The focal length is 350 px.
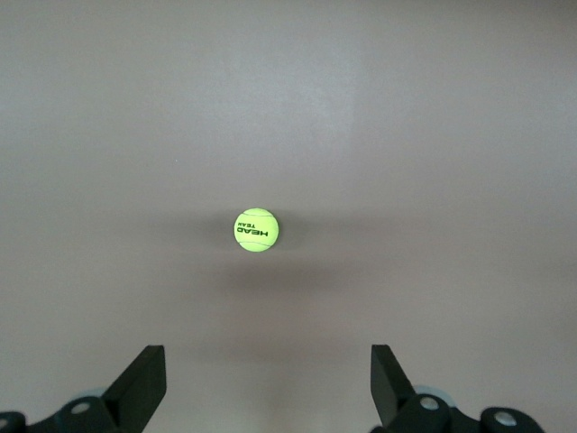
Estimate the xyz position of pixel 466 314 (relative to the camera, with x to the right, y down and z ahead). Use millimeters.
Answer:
(290, 155, 574)

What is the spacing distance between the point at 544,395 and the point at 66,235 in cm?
83.8

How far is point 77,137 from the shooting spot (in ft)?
1.665

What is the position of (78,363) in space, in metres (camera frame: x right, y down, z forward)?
(-0.364, 0.246, 0.593)

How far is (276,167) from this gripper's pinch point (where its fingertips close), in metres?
0.373

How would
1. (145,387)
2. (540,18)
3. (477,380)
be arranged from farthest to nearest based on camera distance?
(477,380) → (540,18) → (145,387)

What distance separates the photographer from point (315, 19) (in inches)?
18.36

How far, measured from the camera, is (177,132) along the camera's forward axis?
1.636 ft

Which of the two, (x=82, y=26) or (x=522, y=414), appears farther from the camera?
(x=82, y=26)

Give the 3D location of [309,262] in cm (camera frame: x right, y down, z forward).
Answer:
(2.9, 6.8, 55.8)

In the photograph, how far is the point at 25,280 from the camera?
563 millimetres

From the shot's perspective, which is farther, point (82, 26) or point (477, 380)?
point (477, 380)

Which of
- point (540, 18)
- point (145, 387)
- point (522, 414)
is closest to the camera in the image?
point (522, 414)

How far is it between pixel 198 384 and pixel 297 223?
33.1 centimetres

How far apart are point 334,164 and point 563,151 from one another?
1.101 ft

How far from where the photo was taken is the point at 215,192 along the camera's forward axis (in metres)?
0.528

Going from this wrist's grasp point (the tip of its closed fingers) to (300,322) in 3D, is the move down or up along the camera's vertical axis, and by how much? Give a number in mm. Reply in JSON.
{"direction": "down", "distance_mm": 107}

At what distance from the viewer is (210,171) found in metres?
0.519

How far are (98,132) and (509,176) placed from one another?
603 mm

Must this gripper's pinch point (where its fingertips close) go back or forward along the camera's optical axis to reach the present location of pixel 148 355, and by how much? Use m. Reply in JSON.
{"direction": "back", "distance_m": 0.026}

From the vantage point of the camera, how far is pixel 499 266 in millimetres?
557

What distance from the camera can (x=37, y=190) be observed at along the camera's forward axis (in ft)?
1.734

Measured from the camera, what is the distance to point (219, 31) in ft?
1.544

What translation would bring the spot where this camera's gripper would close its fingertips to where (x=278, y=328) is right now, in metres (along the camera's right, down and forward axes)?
(-0.012, 0.118, 0.418)

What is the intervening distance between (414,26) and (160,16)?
342 millimetres

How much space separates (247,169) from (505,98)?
38.0 centimetres
